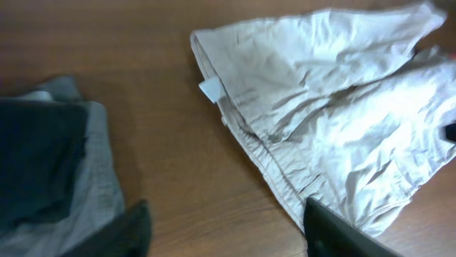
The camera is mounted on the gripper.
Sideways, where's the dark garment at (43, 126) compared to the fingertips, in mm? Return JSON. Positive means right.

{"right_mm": -200}

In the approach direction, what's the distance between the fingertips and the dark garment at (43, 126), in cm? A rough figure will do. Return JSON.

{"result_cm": 15}

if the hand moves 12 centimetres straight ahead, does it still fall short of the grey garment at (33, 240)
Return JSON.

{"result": false}

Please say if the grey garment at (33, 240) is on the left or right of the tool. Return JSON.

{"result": "left"}

